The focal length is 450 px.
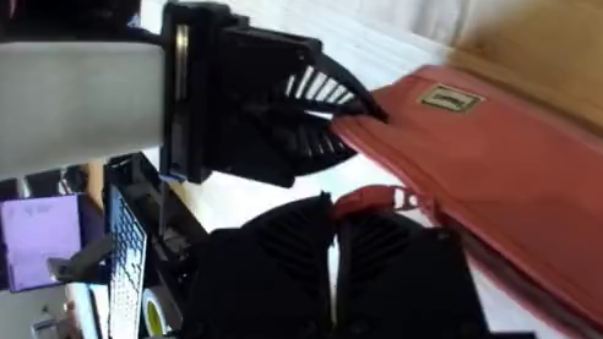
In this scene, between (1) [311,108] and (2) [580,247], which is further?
(1) [311,108]

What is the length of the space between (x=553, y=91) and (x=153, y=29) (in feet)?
2.036

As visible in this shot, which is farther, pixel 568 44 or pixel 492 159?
pixel 568 44

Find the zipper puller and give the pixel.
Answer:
[398,200]

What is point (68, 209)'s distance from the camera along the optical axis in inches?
70.87

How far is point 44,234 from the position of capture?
174.1 cm

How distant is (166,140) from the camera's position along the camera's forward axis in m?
0.260

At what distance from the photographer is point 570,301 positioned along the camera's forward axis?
0.150 meters

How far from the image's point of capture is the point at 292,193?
0.479 meters

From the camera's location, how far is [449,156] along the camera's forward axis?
0.219 m

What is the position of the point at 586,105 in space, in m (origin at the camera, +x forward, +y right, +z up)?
(0.241, 0.159, 0.036)

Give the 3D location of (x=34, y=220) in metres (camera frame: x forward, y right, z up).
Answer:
(1.725, -0.987, -0.192)

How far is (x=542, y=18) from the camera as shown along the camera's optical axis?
0.834 ft

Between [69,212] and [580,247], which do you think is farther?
[69,212]

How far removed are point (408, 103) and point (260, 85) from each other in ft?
0.292

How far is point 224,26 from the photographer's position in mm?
256

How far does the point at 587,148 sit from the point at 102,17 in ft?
0.887

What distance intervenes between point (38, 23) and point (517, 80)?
0.905 feet
